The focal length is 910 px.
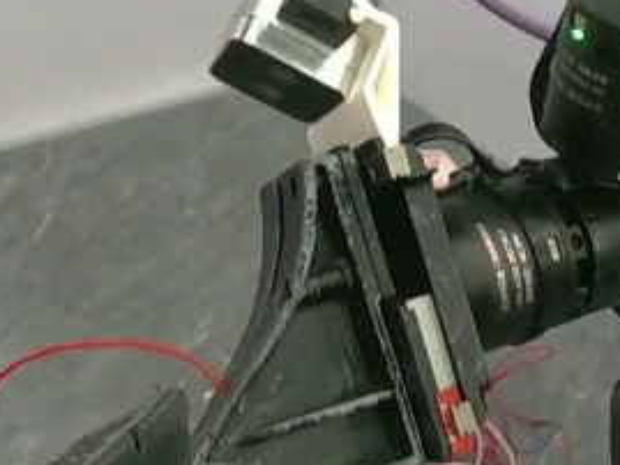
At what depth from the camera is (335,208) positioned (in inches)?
10.80

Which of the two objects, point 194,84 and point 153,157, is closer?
point 153,157

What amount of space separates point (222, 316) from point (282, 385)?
18.93 inches

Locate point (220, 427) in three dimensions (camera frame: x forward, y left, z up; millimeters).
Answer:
(267, 26, -57)

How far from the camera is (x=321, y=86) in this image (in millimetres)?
294

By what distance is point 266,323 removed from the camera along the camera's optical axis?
28.1 centimetres

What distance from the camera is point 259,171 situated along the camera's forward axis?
0.926 m

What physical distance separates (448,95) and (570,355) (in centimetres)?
44.1

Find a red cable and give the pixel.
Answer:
(91, 346)

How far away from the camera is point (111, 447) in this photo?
11.5 centimetres

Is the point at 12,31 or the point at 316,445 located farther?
the point at 12,31

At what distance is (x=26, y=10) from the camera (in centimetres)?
85.8

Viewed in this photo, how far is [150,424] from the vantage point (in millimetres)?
128

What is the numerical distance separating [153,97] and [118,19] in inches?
3.85

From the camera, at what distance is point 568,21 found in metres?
0.275

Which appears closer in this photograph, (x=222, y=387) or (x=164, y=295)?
(x=222, y=387)

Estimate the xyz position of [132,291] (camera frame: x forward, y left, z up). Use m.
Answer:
(0.755, 0.143, -0.049)

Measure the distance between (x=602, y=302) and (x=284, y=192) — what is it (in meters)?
0.117
